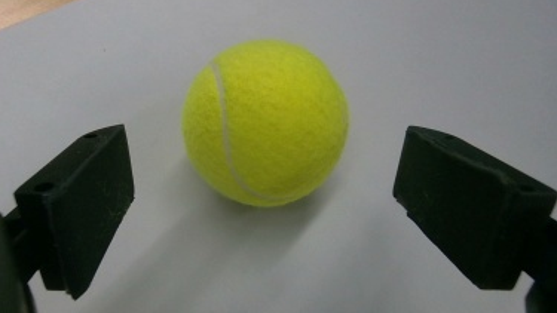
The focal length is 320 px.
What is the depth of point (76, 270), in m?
0.072
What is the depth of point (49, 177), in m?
0.070
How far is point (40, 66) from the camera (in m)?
0.180
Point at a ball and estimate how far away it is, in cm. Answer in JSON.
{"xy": [266, 122], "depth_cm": 10.5}
